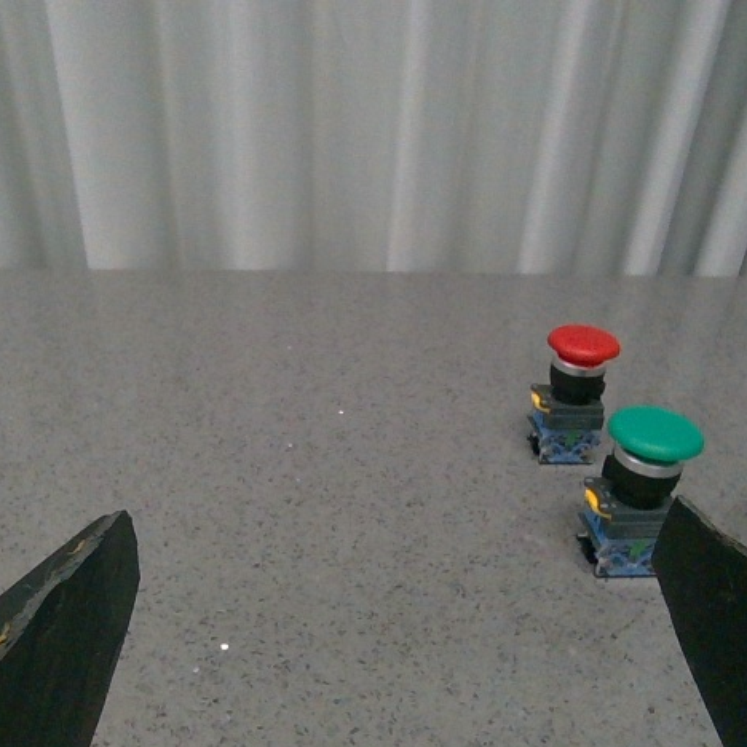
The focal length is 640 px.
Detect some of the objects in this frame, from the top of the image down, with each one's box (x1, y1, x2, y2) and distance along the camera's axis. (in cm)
1. red push button: [547, 324, 621, 367]; 34.4 cm
2. green push button: [608, 405, 704, 463]; 27.1 cm

